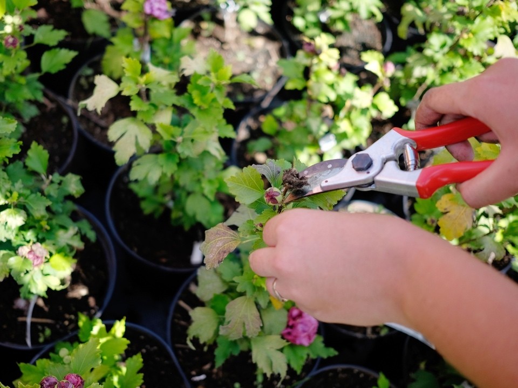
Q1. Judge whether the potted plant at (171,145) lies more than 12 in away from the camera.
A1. Yes.

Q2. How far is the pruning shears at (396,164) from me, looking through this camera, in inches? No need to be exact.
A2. Approximately 20 in.

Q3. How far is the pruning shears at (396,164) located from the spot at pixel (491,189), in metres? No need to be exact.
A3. Approximately 0.08 m.

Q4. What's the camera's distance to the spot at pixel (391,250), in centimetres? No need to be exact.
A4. Approximately 41 cm.

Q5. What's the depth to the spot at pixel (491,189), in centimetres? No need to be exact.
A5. Approximately 47 cm.

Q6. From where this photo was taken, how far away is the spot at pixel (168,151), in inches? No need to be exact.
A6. Approximately 26 in.

